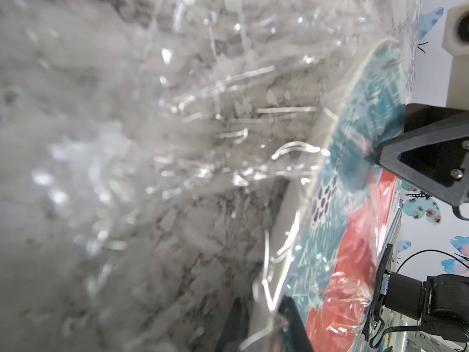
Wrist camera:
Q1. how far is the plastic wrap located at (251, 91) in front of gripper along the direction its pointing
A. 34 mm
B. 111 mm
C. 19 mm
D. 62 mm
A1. A

